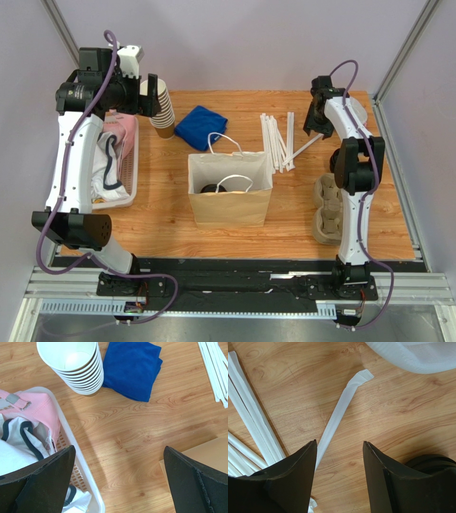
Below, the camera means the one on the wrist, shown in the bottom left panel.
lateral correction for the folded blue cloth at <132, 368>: right
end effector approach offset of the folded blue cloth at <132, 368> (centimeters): 34.2
